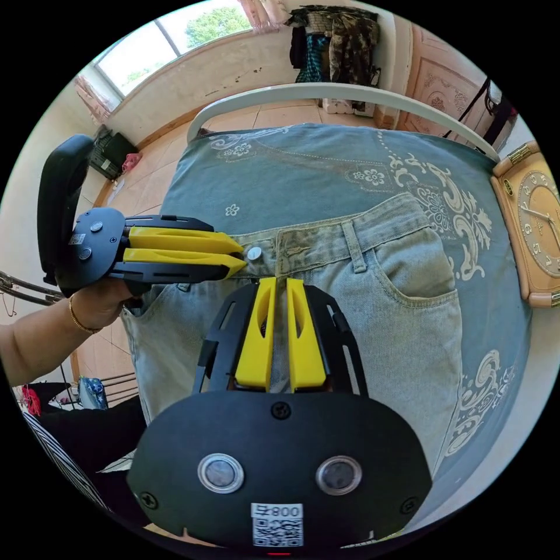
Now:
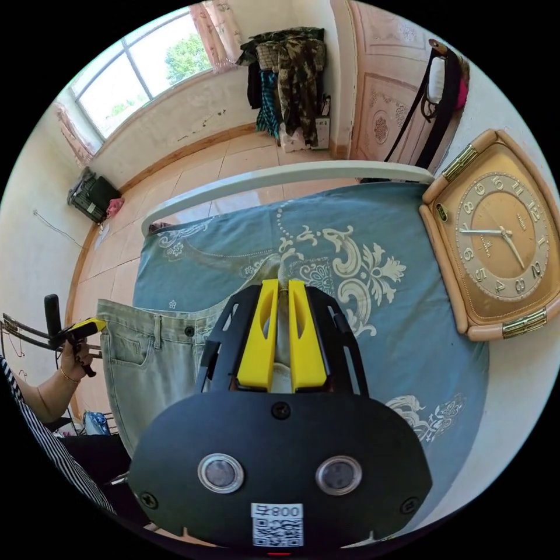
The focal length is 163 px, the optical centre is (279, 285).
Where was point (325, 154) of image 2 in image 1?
[370, 121]
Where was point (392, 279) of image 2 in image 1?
[486, 228]
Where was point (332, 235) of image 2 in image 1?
[435, 170]
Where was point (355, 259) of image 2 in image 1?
[459, 199]
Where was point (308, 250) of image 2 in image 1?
[419, 175]
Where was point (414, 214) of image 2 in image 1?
[487, 182]
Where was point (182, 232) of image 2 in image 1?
[248, 135]
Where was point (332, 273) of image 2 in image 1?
[445, 204]
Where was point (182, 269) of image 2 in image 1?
[252, 168]
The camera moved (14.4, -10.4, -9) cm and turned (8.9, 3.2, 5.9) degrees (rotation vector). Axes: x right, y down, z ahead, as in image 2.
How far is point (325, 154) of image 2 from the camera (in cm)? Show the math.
In image 1: (370, 121)
Lens distortion: too large to triangulate
Estimated depth ≈ 106.5 cm
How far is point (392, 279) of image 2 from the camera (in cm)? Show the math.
In image 1: (486, 228)
Lens distortion: too large to triangulate
Estimated depth ≈ 25.4 cm
